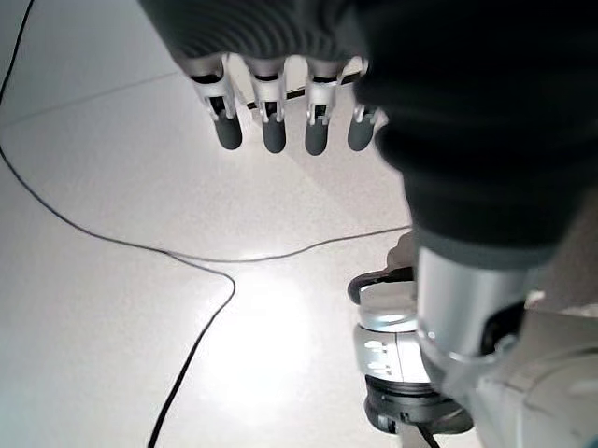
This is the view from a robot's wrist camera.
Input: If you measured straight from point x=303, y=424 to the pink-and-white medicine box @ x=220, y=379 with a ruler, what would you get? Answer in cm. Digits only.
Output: no pink-and-white medicine box visible
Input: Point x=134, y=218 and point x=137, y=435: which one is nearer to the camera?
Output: point x=137, y=435
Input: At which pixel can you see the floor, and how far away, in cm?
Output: x=112, y=307, 69.5 cm
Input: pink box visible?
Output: no
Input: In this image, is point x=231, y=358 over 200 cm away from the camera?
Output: no
